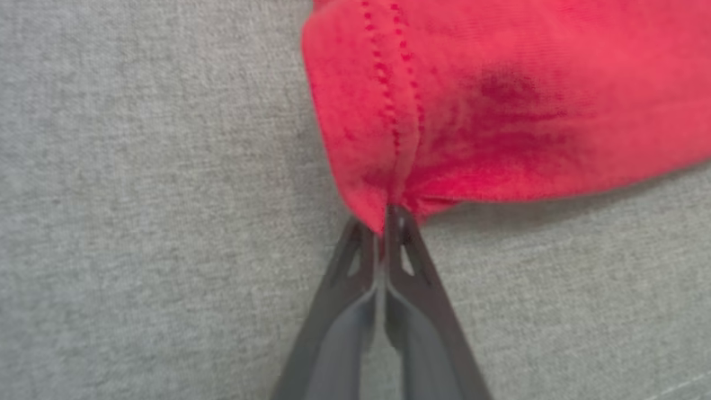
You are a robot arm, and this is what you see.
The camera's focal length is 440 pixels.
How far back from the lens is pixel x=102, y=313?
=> 90 mm
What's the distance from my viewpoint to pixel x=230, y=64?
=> 112 mm
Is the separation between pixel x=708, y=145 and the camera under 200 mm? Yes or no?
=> Yes
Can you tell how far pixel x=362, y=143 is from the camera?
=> 89 mm
